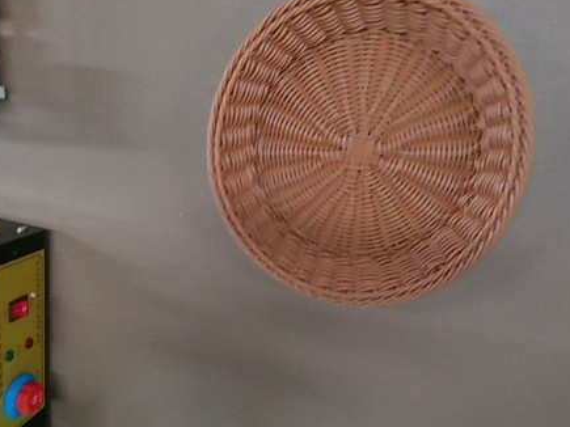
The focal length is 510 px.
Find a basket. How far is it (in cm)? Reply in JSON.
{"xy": [368, 135], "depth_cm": 49.7}
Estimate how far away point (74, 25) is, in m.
0.539
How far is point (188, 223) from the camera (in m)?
0.579
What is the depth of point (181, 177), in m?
0.564
